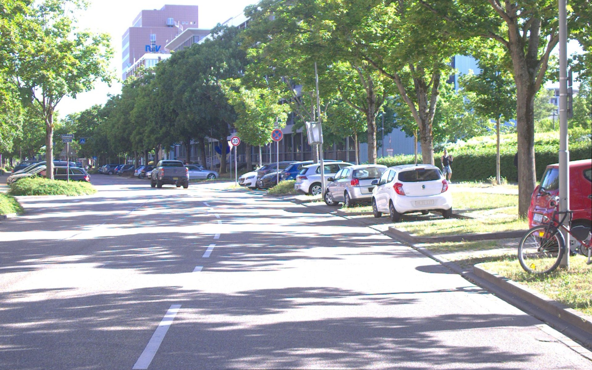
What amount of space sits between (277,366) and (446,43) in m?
18.7

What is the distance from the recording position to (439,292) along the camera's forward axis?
1304 centimetres

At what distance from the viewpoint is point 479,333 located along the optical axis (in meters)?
9.81

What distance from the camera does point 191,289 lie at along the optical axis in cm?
1305

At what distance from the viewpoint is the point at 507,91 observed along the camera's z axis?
41.0 m

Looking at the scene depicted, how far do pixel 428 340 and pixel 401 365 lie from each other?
129 centimetres

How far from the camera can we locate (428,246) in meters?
19.8

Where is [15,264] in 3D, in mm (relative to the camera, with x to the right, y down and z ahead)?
(-4579, 1349, 17348)

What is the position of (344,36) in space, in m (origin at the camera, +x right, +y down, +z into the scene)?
(1.49, -4.24, 31.11)

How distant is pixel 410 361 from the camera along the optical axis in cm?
847

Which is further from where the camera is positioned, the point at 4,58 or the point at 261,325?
the point at 4,58

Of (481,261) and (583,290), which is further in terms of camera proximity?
(481,261)

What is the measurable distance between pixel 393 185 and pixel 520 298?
54.7ft

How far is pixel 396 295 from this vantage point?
12.6 meters

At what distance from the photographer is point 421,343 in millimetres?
9204

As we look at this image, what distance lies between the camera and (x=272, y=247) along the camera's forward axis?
19642 millimetres

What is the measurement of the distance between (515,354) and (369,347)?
122cm

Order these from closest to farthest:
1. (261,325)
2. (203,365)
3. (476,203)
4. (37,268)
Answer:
(203,365) < (261,325) < (37,268) < (476,203)

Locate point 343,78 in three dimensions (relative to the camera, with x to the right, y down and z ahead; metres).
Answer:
(2.02, -4.17, 43.35)

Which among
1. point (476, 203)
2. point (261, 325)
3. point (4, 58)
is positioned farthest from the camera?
point (4, 58)

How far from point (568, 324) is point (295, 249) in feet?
30.8

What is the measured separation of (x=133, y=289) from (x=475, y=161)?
42857 mm
